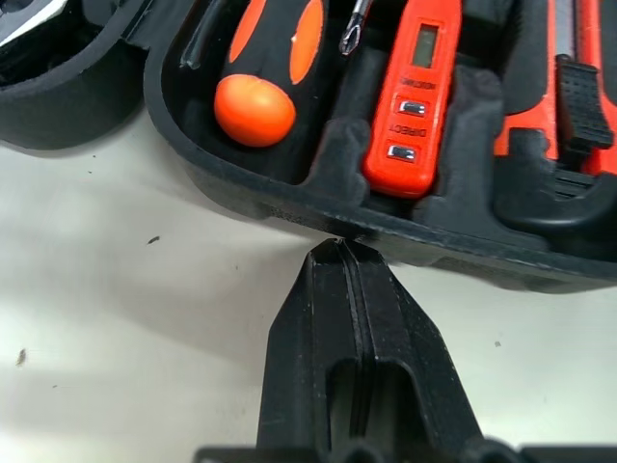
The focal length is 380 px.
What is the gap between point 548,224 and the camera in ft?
0.285

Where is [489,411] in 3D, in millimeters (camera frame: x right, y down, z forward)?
(45, 44, 92)

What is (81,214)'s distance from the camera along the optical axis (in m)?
0.104

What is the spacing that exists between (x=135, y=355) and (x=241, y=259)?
0.115 ft

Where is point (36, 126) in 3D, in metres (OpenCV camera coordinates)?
(-0.069, -0.027, 0.096)

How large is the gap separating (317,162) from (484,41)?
0.076 meters

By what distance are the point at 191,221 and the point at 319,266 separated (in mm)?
43

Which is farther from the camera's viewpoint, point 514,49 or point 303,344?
point 514,49

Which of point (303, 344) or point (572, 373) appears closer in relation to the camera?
point (303, 344)

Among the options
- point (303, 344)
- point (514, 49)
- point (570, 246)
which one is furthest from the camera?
point (514, 49)

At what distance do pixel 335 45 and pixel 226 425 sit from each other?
108 millimetres

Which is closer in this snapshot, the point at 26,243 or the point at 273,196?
the point at 273,196

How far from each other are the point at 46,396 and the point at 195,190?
2.46 inches

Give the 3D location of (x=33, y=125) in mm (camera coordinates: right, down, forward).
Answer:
(-69, -27, 95)

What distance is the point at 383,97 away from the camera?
0.097m

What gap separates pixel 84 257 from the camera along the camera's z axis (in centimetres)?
10.1

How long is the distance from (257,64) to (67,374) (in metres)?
0.089

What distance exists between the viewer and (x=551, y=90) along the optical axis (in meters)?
0.101

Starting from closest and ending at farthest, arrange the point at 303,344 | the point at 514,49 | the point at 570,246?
1. the point at 303,344
2. the point at 570,246
3. the point at 514,49

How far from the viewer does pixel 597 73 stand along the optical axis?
0.340ft

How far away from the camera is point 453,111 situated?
0.097 meters

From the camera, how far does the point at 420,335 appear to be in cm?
6.6

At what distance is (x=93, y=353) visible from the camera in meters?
0.094
